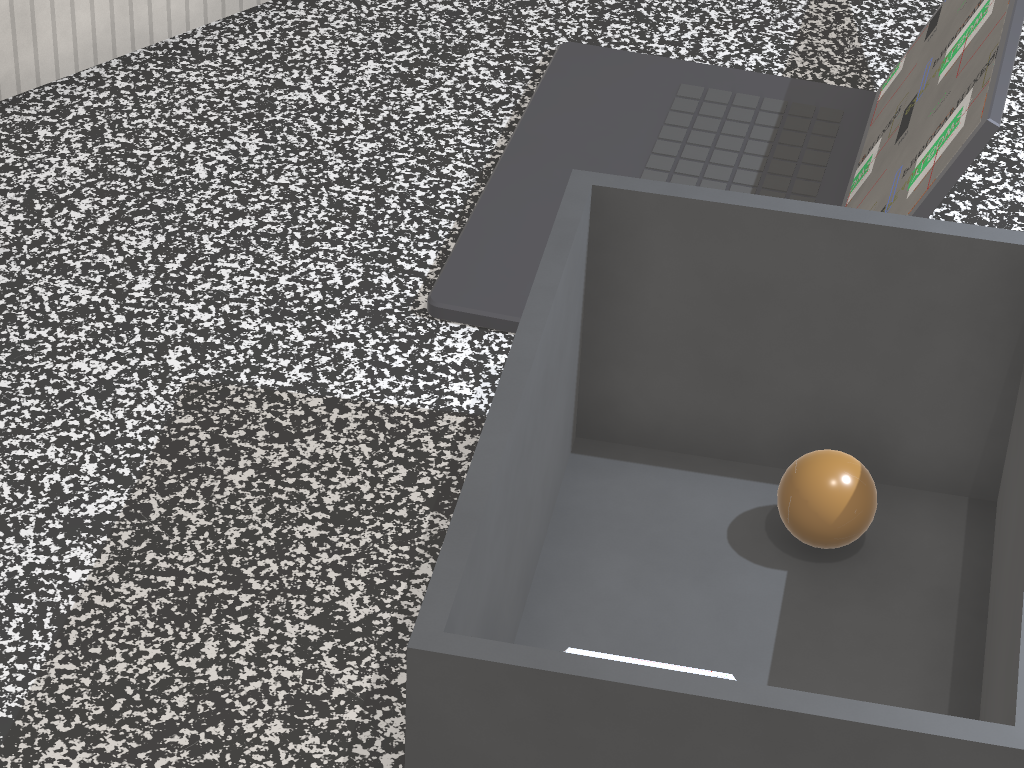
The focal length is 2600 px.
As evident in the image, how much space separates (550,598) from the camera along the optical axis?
1344mm

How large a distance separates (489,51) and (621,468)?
0.47 m

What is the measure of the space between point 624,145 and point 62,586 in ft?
1.74

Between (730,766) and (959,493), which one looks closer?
(730,766)

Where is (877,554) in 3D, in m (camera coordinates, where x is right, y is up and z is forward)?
(0.195, -0.091, 1.382)

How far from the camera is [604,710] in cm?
106.4

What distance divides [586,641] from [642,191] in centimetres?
23.5

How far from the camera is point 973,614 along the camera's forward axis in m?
1.35

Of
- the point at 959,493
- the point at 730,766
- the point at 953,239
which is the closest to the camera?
the point at 730,766

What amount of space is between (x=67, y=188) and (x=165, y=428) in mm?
259

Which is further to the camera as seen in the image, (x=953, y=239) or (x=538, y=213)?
(x=538, y=213)

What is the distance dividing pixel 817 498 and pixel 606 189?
19.5cm

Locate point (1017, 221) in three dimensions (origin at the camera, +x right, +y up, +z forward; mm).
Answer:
(322, 104, 1655)

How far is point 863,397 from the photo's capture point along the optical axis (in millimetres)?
1399

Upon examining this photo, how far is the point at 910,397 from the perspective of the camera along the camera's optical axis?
4.569ft

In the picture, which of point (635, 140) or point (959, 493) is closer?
point (959, 493)

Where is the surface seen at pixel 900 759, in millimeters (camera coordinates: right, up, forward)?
(157, -151, 1048)

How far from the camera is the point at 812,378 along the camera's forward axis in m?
1.40

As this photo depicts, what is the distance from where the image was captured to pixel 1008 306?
1.35 metres

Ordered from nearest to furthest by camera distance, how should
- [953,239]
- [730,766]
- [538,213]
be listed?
[730,766] → [953,239] → [538,213]

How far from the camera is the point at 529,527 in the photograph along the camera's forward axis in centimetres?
130.8

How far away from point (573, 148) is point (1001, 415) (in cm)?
40.6

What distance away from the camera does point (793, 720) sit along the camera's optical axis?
1.05 meters
